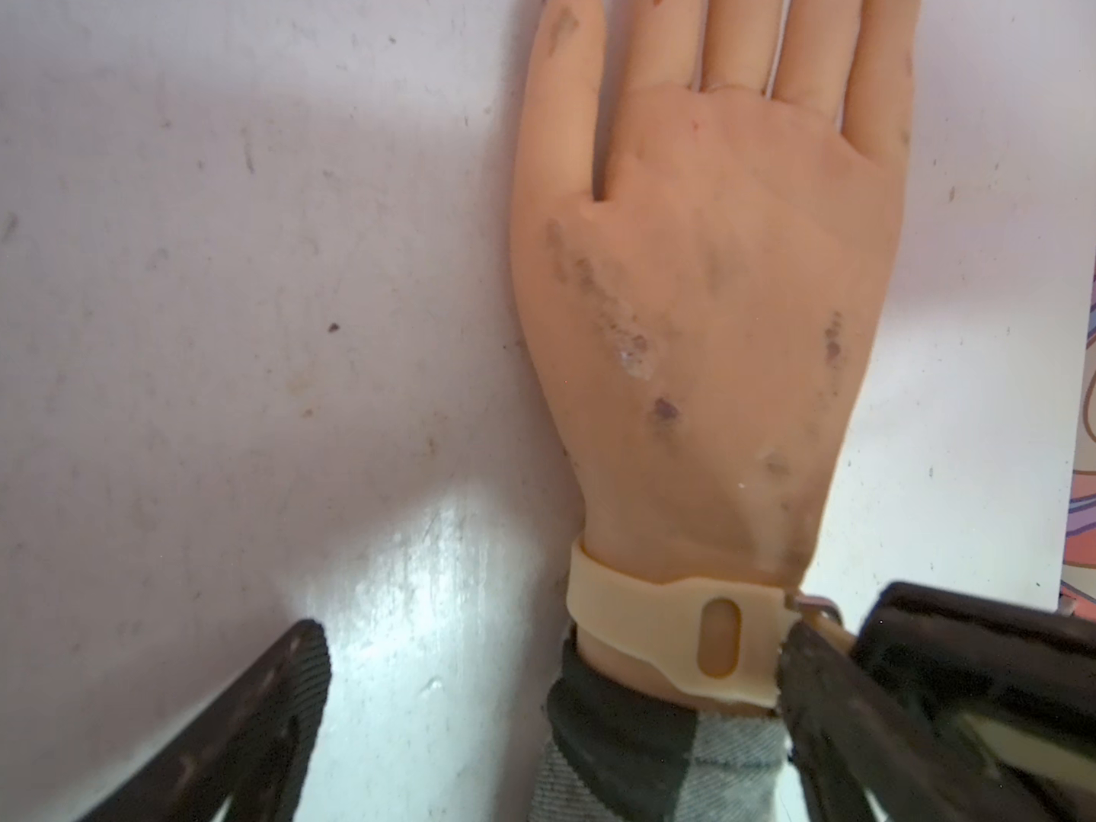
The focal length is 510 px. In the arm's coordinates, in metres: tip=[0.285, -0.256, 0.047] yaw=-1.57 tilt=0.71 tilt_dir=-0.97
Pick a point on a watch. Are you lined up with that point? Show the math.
Watch: pixel (675, 618)
Where the gripper would land if lowered vertically: (466, 581)
Gap right in the image: about 0.034 m
Gap up in the image: about -0.004 m
Image right, in the arm's axes = (cos(yaw), sin(yaw)) = (cos(-1.57), sin(-1.57)) = (0.001, -1.000)
Image up, in the arm's axes = (-sin(yaw), cos(yaw)) = (1.000, 0.001)
Move = gap right * image right + gap up * image up = 0.034 * (0.001, -1.000) + (-0.004) * (1.000, 0.001) = (-0.004, -0.034) m
New position = tip + move = (0.285, -0.256) + (-0.004, -0.034) = (0.281, -0.290) m
Distance to move = sqrt((-0.004)^2 + (-0.034)^2) = 0.034 m
Lined up (within 0.02 m)? 0.034 >= 0.02, so no
